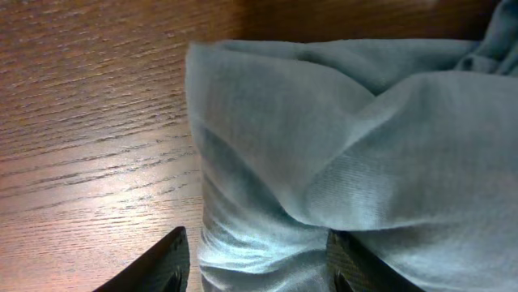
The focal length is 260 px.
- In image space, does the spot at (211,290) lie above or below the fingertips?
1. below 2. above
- 1
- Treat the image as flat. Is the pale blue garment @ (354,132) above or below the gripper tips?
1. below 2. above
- 2
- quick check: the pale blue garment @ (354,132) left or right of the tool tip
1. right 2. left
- 1
